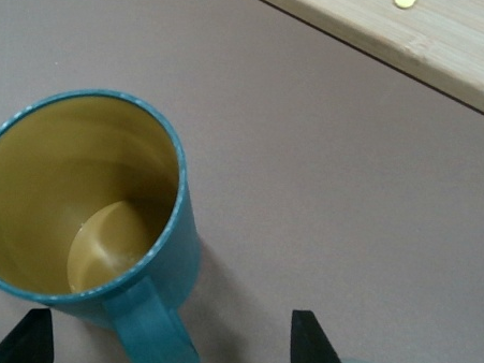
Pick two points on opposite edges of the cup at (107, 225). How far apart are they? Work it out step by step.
Real size ≈ 7.4 cm
Edge pixels: (58, 307), (169, 124)
Apparent size = sqrt((169 - 58)^2 + (307 - 124)^2) = 214 px
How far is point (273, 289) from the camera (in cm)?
21.9
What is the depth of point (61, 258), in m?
0.224
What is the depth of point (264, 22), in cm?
31.1
